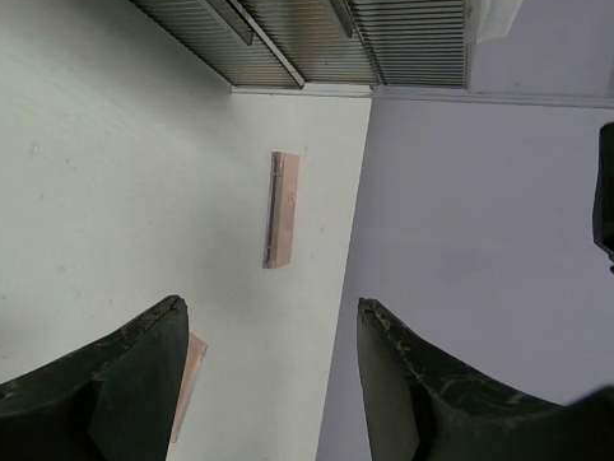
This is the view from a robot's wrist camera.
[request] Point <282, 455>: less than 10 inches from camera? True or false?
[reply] False.
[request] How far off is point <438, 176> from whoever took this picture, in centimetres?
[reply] 82.0 centimetres or so.
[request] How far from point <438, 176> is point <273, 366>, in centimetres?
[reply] Somewhere around 45.9 centimetres.
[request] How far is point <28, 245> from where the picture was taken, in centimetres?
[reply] Around 20.2 centimetres.
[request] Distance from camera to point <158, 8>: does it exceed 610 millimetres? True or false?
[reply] False.
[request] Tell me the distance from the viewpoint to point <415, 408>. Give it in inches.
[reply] 3.0 inches from the camera.
